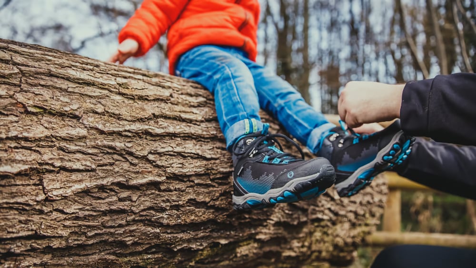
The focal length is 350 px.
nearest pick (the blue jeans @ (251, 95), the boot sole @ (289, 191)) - the boot sole
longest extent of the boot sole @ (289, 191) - 14.9 cm
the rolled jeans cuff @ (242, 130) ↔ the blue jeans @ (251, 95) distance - 7.9 cm
